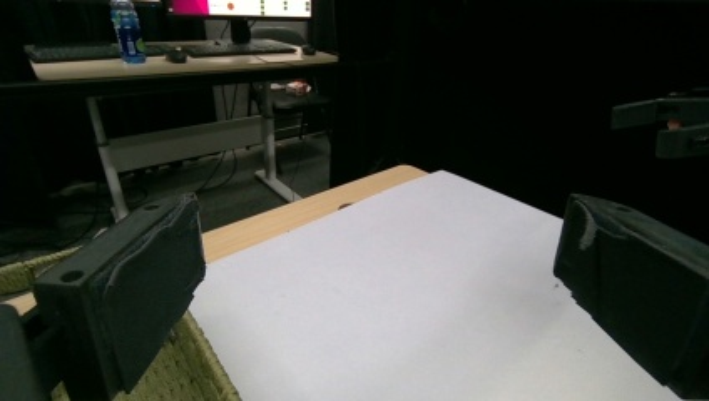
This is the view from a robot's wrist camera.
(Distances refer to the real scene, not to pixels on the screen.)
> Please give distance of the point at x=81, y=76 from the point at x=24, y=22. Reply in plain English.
roughly 34.7 inches
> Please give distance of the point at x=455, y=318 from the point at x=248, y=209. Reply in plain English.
roughly 60.0 inches
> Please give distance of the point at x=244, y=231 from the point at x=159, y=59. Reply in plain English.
roughly 40.2 inches
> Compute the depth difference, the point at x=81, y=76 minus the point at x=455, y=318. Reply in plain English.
23.2 inches farther.
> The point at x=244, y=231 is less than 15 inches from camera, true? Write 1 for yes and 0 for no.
0
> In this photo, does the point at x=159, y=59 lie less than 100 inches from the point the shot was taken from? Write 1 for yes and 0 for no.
1
